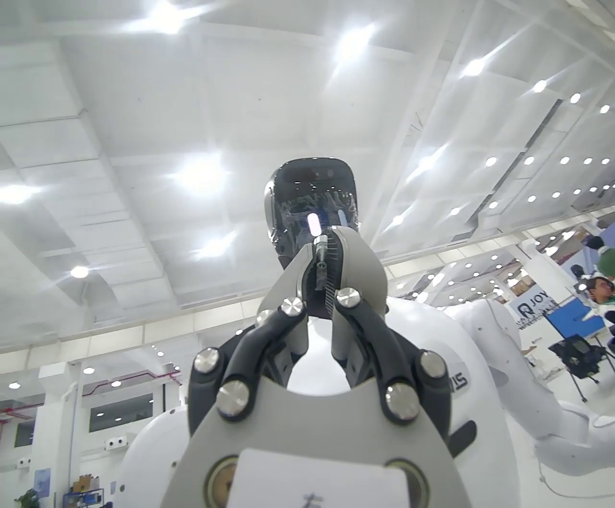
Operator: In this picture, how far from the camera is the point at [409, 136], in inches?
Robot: ~149.4 in
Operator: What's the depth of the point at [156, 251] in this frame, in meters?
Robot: ~3.996 m
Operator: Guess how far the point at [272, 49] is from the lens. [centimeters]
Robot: ~264.8 cm
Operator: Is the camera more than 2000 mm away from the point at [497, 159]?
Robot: yes
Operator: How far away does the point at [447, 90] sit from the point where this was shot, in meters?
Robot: ~3.417 m
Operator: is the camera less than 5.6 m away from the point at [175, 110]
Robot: yes
